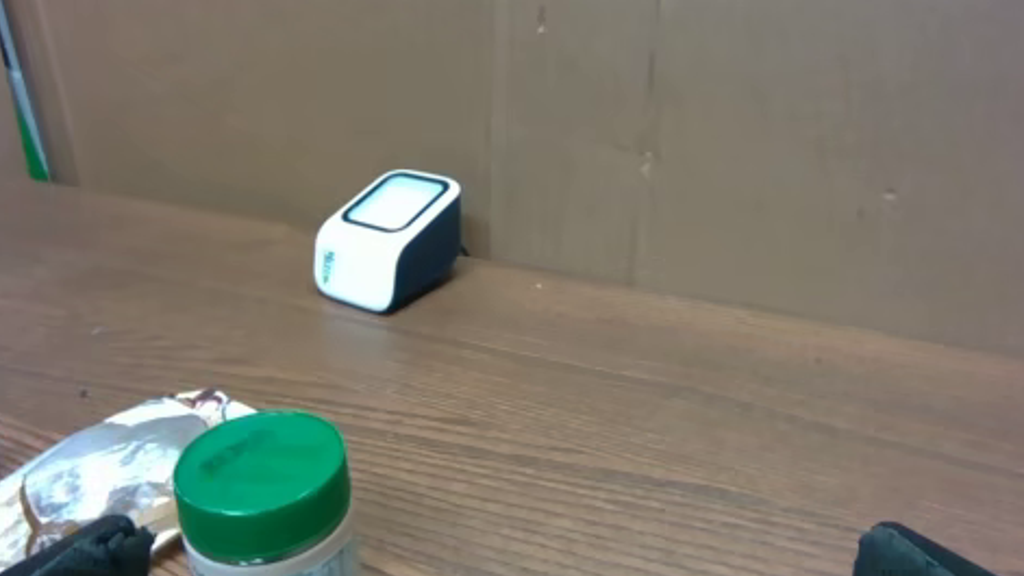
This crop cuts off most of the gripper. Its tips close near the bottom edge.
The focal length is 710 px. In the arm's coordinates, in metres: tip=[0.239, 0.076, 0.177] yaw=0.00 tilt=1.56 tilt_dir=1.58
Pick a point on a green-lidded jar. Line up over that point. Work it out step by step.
Green-lidded jar: at (261, 483)
Spot straight below the gripper: below the picture
Error right in the picture ≈ -0.095 m
Error up in the picture ≈ 0.138 m
Picture right, in the arm's axes = (cos(yaw), sin(yaw)) = (cos(0.00), sin(0.00)) = (1.000, 0.000)
Picture up, in the arm's axes = (-sin(yaw), cos(yaw)) = (0.000, 1.000)
Move = error right × picture right + error up × picture up = -0.095 × (1.000, 0.000) + 0.138 × (0.000, 1.000) = (-0.095, 0.138) m
Goal = tip + move = (0.239, 0.076) + (-0.095, 0.138) = (0.144, 0.214) m
Distance to move = √((-0.095)² + 0.138²) = 0.168 m
Already lined up (within 0.02 m)? 0.168 ≥ 0.02, so no
